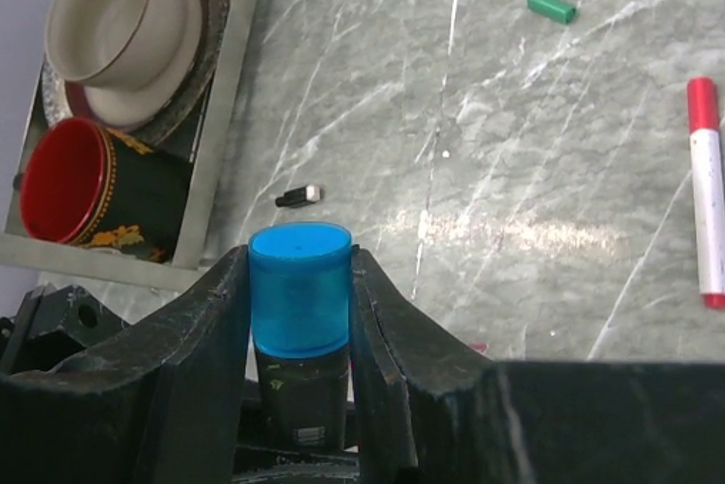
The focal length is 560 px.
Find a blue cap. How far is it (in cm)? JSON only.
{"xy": [300, 261], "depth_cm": 13.5}
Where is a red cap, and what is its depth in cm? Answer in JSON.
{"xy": [702, 92], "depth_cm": 29.9}
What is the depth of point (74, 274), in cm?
38.8
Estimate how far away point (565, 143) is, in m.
0.345
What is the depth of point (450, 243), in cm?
37.6
